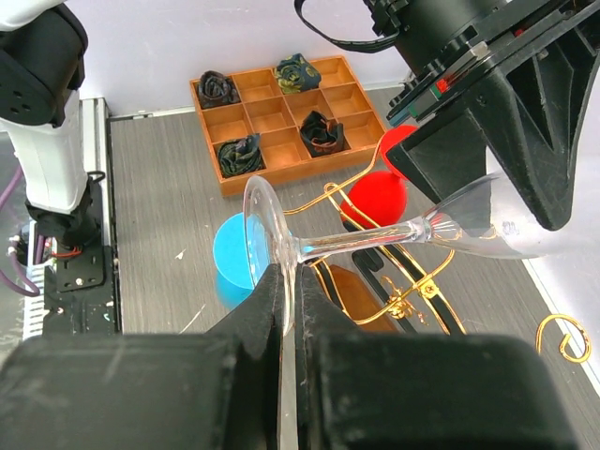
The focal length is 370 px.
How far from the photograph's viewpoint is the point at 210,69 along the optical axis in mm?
766

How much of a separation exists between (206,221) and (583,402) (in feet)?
2.198

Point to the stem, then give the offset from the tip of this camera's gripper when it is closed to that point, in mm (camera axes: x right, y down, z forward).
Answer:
[375, 239], offset (41, -13, 26)

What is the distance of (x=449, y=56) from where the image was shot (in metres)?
0.178

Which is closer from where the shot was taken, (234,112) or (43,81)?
(43,81)

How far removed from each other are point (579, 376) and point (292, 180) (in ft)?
1.901

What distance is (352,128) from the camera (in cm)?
77.0

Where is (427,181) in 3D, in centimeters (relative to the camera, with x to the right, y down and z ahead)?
(8.3, -3.0, 23.0)

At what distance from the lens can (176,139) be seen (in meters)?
0.732

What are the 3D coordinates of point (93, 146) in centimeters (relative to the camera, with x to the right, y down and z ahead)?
(-38.7, -15.9, 70.2)

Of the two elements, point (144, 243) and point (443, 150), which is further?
point (144, 243)

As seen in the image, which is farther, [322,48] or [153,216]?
[322,48]

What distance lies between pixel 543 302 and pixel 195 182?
662mm

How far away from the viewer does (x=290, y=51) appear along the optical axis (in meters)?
0.775

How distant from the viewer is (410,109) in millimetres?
207

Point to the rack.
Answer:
[412,291]

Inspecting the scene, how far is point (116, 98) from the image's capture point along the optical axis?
77.0 centimetres

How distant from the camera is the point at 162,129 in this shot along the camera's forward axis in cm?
73.9

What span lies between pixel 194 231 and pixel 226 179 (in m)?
0.106
